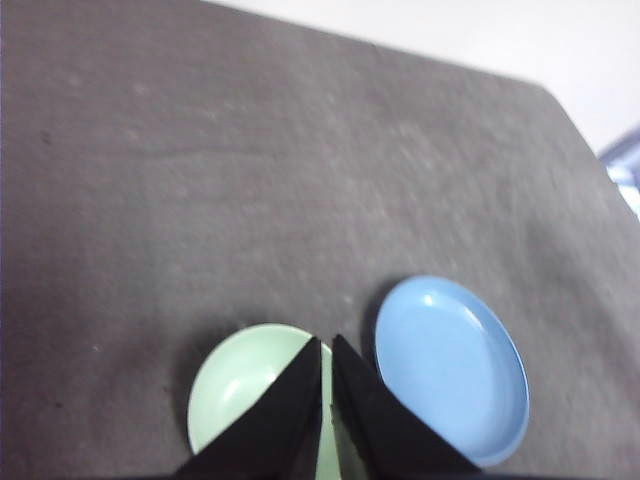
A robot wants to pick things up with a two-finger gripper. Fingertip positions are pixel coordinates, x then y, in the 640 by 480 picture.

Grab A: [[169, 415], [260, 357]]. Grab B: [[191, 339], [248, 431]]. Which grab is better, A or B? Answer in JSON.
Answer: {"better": "B", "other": "slips"}

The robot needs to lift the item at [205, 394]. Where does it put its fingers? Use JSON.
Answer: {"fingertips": [[197, 352], [243, 408]]}

